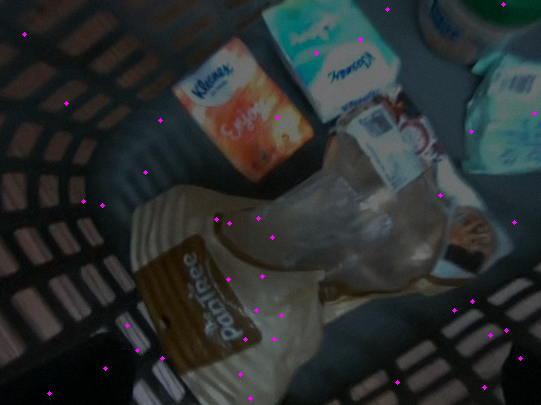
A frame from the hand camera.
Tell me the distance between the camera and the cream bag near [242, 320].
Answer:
21.2 centimeters.
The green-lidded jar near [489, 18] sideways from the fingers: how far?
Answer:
Right: 8.8 centimeters.
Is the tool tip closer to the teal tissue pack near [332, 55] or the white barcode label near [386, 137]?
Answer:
The white barcode label.
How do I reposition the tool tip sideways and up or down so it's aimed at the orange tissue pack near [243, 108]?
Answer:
Left: 4.3 centimeters and up: 2.8 centimeters.
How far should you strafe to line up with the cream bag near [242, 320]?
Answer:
Left: 3.9 centimeters.
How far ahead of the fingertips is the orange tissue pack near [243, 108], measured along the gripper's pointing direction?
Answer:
17.3 centimeters.
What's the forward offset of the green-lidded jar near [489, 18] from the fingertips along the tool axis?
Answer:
15.0 centimeters.
